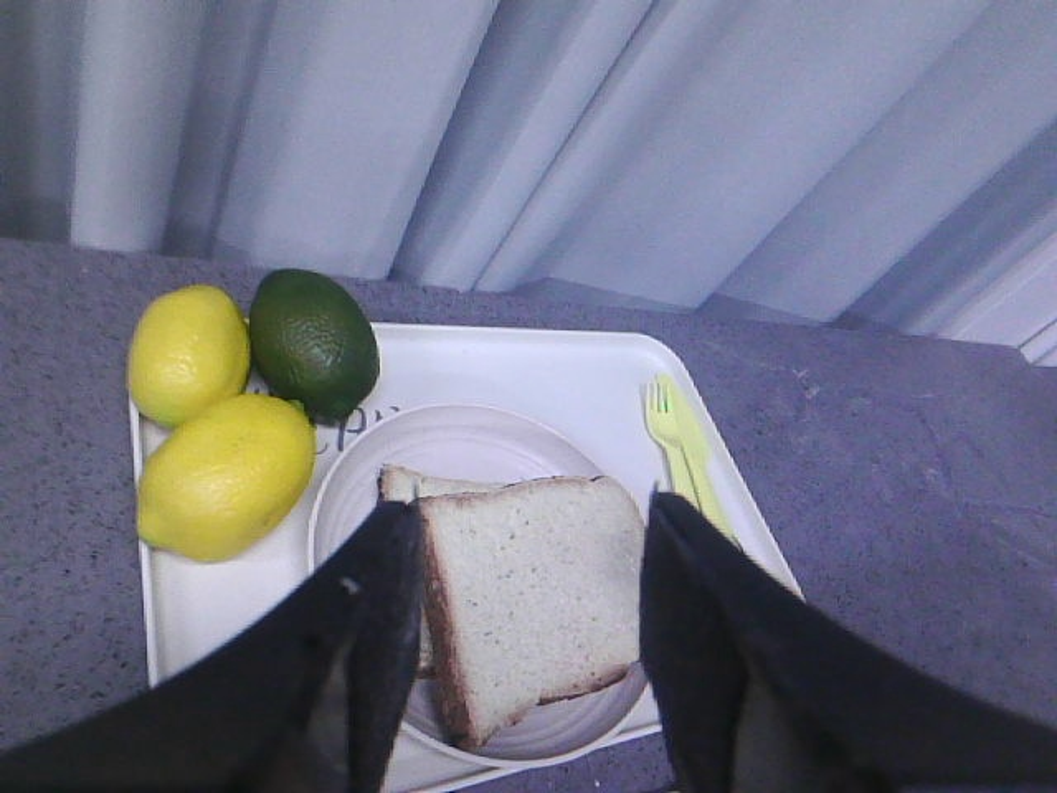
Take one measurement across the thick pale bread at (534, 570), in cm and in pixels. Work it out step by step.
Real size ≈ 10.1 cm
Opposite edges: (522, 483), (553, 697)
Size in pixels = √((553 - 522)² + (697 - 483)²) = 216 px
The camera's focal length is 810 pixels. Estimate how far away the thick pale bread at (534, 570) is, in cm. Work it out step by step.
Depth = focal length × real size / size in pixels = 810 × 10.1 / 216 = 37.9 cm
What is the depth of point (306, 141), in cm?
45.0
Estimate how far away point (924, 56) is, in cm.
52.1
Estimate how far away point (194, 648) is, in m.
0.353
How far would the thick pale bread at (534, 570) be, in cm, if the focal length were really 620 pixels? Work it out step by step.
Depth = focal length × real size / size in pixels = 620 × 10.1 / 216 = 29.0 cm
